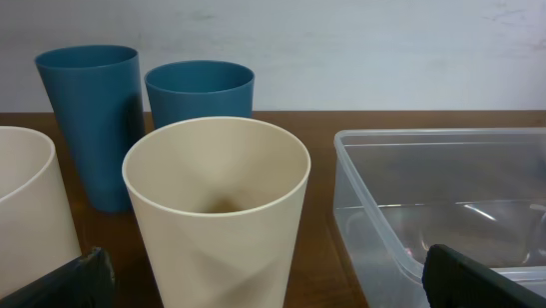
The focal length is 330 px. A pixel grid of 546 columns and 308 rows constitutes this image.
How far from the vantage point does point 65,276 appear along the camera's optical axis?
0.07 m

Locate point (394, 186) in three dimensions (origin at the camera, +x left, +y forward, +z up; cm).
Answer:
(-14.1, 37.5, -3.7)

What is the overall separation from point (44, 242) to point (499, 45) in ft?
2.58

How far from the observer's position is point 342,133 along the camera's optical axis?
0.34 m

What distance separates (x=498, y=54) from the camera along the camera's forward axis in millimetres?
649

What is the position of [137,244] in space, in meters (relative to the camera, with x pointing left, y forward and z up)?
(0.139, 0.332, -0.092)

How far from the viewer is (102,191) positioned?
0.35m

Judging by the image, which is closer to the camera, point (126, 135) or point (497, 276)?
point (497, 276)

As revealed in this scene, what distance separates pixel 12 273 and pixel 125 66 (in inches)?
7.54

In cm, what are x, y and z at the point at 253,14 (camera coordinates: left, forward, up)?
(3.5, 55.9, 24.2)

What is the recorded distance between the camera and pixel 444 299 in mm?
86

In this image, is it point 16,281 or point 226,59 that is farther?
point 226,59

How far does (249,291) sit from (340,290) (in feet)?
0.53

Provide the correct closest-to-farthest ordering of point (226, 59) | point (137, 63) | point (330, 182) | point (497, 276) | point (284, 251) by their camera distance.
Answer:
1. point (497, 276)
2. point (284, 251)
3. point (137, 63)
4. point (330, 182)
5. point (226, 59)

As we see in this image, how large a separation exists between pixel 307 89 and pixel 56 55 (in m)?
0.43

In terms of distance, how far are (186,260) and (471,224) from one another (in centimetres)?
35.3

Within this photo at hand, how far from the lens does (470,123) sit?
2.109ft

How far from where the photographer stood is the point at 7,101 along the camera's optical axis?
1.906ft

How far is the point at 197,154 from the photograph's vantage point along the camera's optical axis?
0.20 m

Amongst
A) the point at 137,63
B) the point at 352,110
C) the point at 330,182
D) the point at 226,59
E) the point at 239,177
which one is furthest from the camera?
the point at 352,110

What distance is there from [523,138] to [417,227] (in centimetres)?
15.5

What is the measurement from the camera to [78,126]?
30.8 cm

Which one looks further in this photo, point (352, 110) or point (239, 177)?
point (352, 110)
